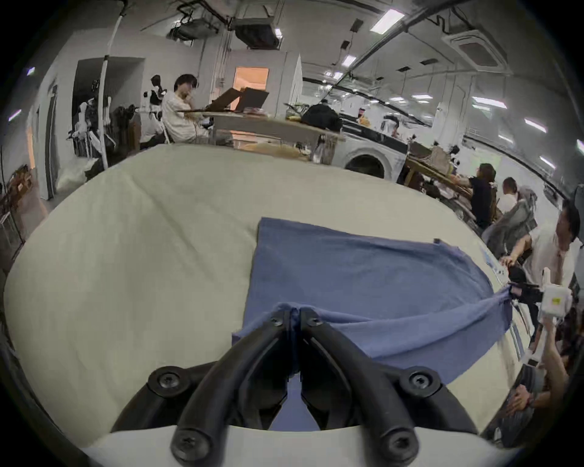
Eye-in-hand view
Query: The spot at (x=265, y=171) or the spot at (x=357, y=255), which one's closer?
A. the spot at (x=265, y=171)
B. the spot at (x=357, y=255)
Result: B
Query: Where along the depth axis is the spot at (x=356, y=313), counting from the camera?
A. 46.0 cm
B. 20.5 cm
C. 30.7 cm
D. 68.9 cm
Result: B
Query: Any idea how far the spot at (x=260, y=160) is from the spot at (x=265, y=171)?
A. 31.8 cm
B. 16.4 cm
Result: B
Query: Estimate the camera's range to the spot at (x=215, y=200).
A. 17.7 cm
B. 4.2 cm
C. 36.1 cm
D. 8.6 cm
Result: C
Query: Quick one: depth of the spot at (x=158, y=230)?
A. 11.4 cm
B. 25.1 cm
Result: B
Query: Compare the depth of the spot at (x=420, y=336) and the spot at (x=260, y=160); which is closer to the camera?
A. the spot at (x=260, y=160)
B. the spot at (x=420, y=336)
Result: B
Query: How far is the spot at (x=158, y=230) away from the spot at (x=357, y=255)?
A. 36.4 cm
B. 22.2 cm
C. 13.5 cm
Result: A
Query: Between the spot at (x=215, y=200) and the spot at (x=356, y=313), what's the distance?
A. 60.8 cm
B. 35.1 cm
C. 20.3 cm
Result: B
